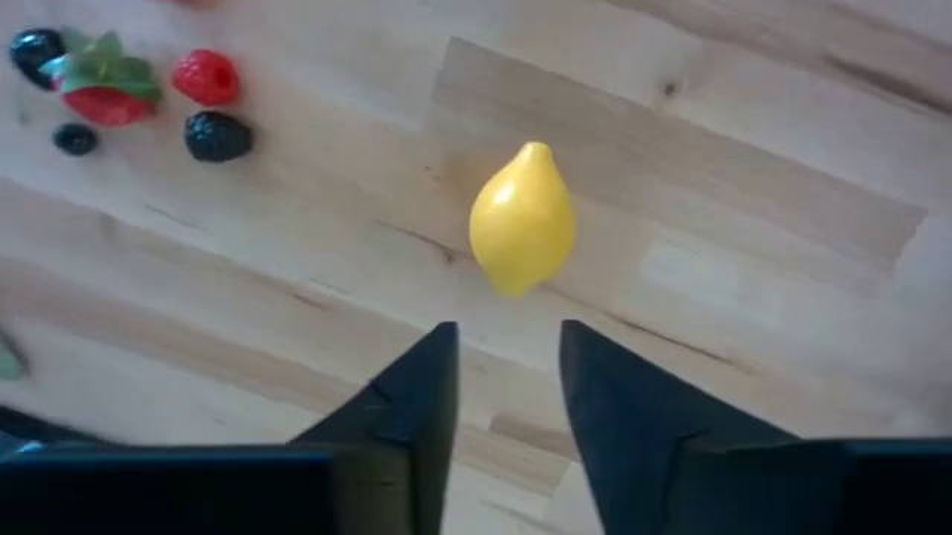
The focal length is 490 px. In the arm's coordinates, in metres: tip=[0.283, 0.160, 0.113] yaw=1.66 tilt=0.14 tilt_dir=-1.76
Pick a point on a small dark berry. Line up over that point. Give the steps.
Small dark berry: pixel (219, 135)
Where the gripper would land: (530, 245)
Gap right in the image ≈ -0.135 m
Gap up in the image ≈ 0.039 m
Image right, in the arm's axes = (cos(yaw), sin(yaw)) = (cos(1.66), sin(1.66)) = (-0.089, 0.996)
Image up, in the arm's axes = (-sin(yaw), cos(yaw)) = (-0.996, -0.089)
Move = gap right × image right + gap up × image up = -0.135 × (-0.089, 0.996) + 0.039 × (-0.996, -0.089) = (-0.027, -0.138) m
Target = tip + move = (0.283, 0.160) + (-0.027, -0.138) = (0.256, 0.022) m
Length of the move = √((-0.027)² + (-0.138)²) = 0.141 m
Lined up to begin with (within 0.02 m)? 0.141 ≥ 0.02, so no
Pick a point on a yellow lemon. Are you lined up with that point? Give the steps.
Yellow lemon: pixel (521, 216)
Where the gripper would land: (530, 245)
Gap right in the image ≈ -0.004 m
Gap up in the image ≈ 0.011 m
Image right, in the arm's axes = (cos(yaw), sin(yaw)) = (cos(1.66), sin(1.66)) = (-0.089, 0.996)
Image up, in the arm's axes = (-sin(yaw), cos(yaw)) = (-0.996, -0.089)
Move = gap right × image right + gap up × image up = -0.004 × (-0.089, 0.996) + 0.011 × (-0.996, -0.089) = (-0.011, -0.005) m
Target = tip + move = (0.283, 0.160) + (-0.011, -0.005) = (0.272, 0.155) m
Length of the move = √((-0.011)² + (-0.005)²) = 0.012 m
Lined up (within 0.02 m)? 0.012 < 0.02, so yes
